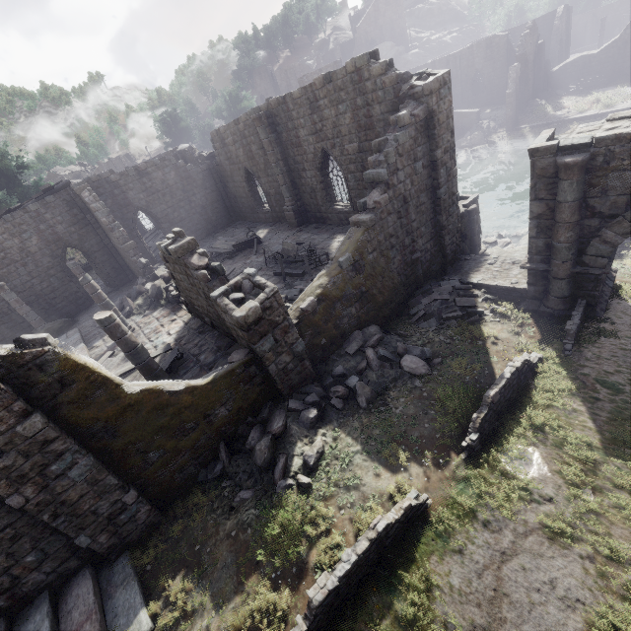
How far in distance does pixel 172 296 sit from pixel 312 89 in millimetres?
12061

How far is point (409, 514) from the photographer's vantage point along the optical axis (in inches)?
249

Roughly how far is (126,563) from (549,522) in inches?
359

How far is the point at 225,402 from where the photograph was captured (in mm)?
8836

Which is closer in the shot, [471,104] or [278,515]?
[278,515]

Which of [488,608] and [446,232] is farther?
[446,232]

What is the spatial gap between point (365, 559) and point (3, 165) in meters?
50.7

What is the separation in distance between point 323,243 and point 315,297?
24.9 feet

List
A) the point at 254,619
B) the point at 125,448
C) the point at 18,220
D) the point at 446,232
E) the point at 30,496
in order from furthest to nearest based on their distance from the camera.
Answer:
the point at 18,220 > the point at 446,232 > the point at 125,448 > the point at 30,496 > the point at 254,619

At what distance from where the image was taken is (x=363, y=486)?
748 cm

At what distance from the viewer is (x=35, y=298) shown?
20.8 meters

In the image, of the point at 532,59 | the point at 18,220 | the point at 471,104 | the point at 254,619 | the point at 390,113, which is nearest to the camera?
the point at 254,619

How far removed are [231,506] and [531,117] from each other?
147 feet

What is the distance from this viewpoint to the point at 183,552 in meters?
7.37

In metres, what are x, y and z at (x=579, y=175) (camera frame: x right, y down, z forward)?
(7.03, -3.75, 8.41)

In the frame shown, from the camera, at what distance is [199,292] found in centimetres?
1106

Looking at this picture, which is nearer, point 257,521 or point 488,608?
point 488,608

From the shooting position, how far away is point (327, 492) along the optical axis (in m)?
7.58

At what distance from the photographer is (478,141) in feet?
114

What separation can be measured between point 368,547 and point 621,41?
52.5 metres

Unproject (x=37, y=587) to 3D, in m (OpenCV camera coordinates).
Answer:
(-6.09, 5.96, 6.92)

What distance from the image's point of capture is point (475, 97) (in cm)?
4341

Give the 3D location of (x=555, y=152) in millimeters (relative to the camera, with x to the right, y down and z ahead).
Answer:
(6551, -4453, 8609)
